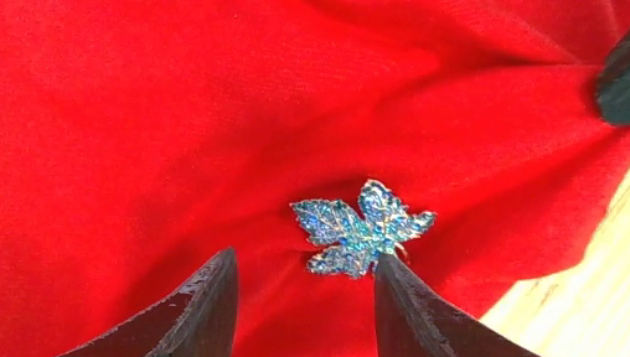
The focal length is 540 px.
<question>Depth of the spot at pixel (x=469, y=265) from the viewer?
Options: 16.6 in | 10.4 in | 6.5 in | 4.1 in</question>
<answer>6.5 in</answer>
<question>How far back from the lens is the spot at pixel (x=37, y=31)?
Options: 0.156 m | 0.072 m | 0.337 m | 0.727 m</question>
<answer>0.156 m</answer>
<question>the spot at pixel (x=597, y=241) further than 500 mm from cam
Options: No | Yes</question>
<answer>No</answer>
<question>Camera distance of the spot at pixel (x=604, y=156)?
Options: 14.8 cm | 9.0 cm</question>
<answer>14.8 cm</answer>
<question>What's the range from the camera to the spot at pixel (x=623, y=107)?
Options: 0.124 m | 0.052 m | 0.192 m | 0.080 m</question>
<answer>0.124 m</answer>
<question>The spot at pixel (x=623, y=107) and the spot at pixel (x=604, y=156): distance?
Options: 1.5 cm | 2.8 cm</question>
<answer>2.8 cm</answer>
